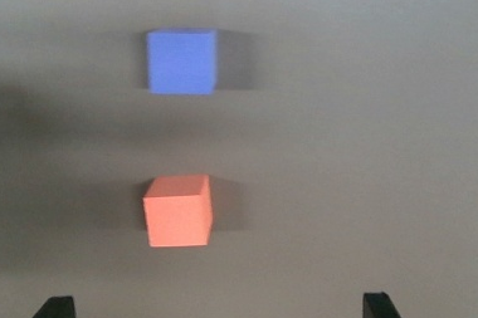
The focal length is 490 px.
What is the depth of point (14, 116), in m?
0.565
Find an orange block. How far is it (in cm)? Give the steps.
Pixel: (177, 205)
Endpoints: (177, 176), (177, 245)
Size in the image = 245 - 176 = 69 px
Physical size: about 7.9 cm
Distance from the camera = focal length * physical size / size in the image = 490 * 7.9 / 69 = 56.1 cm
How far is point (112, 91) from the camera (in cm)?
55.0
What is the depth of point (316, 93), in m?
0.542
